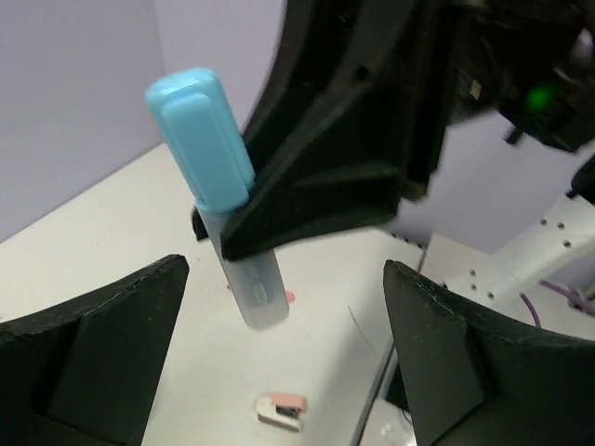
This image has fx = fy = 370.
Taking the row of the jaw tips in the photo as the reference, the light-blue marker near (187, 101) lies above it.
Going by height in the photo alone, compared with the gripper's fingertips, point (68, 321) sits lower.
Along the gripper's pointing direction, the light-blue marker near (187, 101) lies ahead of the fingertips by 0.5 inches.
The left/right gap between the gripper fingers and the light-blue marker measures 1.0 inches left.
